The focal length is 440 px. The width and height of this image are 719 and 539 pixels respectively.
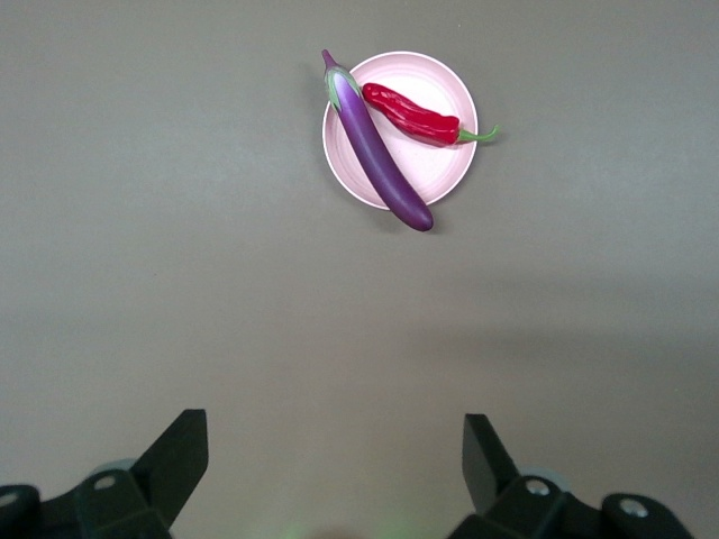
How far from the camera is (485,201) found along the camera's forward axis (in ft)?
1.931

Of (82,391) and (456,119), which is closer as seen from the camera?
(456,119)

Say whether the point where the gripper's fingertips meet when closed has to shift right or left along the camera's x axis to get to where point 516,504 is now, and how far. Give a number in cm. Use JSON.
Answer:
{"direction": "right", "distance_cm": 4.5}

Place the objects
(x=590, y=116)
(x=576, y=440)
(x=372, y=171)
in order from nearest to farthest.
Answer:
(x=372, y=171) → (x=590, y=116) → (x=576, y=440)

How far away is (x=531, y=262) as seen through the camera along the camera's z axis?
23.47 inches

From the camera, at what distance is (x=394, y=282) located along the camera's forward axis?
609 millimetres

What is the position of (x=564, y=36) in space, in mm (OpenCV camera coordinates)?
(260, -307, 556)

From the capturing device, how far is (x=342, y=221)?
600 millimetres

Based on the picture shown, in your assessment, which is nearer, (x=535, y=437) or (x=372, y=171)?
(x=372, y=171)

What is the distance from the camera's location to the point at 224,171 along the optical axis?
59.7 centimetres

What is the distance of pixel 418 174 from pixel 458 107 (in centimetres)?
9.9

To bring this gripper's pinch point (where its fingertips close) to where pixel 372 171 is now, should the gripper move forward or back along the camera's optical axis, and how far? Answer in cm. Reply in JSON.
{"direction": "forward", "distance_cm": 36.8}

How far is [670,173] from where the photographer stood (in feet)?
1.877

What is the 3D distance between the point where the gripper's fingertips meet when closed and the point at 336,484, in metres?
0.553

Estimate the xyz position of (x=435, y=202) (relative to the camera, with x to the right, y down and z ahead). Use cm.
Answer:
(9.8, -9.7, 59.2)

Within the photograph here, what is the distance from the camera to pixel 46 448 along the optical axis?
667 millimetres

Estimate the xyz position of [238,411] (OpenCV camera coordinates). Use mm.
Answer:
(-185, 204, 645)

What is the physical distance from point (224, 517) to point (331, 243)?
45.9cm

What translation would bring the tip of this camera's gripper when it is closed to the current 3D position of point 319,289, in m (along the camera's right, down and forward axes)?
(-0.051, -0.041, 0.450)

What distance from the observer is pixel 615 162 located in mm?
574

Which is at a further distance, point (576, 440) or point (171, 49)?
point (576, 440)

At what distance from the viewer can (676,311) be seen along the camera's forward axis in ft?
1.952

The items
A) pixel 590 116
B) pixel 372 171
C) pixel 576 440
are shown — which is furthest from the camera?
pixel 576 440

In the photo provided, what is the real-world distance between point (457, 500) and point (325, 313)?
1.132 ft

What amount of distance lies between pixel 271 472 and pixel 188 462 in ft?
1.903

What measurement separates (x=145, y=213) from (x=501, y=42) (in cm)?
53.4

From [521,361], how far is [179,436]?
566mm
